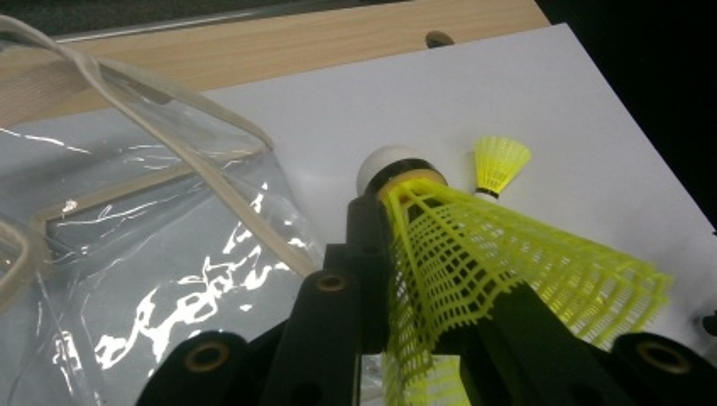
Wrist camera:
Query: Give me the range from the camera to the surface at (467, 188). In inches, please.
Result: Depth: 16.9 inches.
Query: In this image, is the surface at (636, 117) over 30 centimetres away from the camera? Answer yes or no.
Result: Yes
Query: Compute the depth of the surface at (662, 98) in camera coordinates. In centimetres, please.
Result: Looks like 63.8 centimetres.
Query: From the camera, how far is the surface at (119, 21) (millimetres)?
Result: Looks like 1169 millimetres.
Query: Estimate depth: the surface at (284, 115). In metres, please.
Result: The camera is 0.392 metres from the surface at (284, 115).
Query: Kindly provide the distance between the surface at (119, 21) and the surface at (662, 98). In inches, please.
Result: Looks like 57.6 inches.
